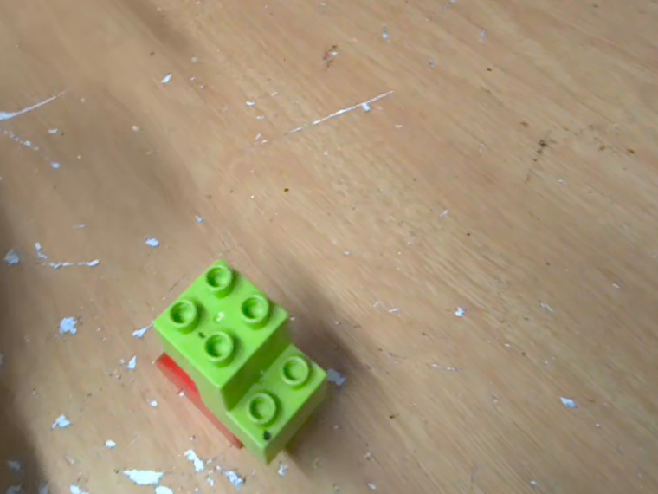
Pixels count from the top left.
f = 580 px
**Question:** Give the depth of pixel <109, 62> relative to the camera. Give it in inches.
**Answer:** It's roughly 13.2 inches from the lens.

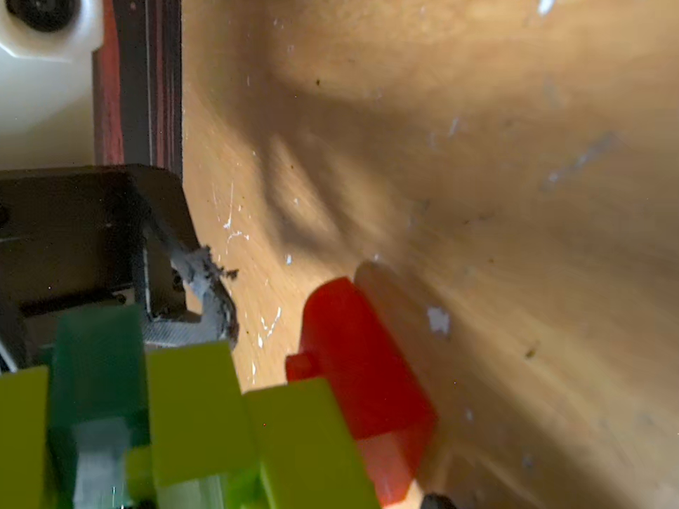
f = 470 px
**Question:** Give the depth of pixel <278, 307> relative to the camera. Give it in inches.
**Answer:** It's roughly 8.0 inches from the lens.

